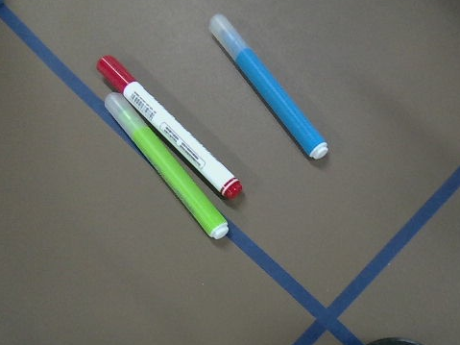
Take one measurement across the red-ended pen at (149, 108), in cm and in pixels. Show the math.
Real size ≈ 14.7 cm
Edges: (100, 59), (237, 194)
Size in the image = sqrt((237 - 100)^2 + (194 - 59)^2) = 192 px
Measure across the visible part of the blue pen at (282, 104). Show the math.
Real size ≈ 13.6 cm
Edges: (212, 17), (323, 156)
Size in the image = sqrt((323 - 212)^2 + (156 - 17)^2) = 178 px
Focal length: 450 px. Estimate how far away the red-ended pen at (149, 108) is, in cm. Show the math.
Depth = focal length * real size / size in the image = 450 * 14.7 / 192 = 34.5 cm
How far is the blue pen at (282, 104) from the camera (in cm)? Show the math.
Depth = focal length * real size / size in the image = 450 * 13.6 / 178 = 34.4 cm
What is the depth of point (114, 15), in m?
0.350
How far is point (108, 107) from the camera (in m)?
0.330
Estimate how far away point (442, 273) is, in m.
0.309
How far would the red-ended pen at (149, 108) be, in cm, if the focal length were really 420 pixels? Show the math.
Depth = focal length * real size / size in the image = 420 * 14.7 / 192 = 32.2 cm
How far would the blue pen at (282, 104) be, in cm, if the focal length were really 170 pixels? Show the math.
Depth = focal length * real size / size in the image = 170 * 13.6 / 178 = 13.0 cm
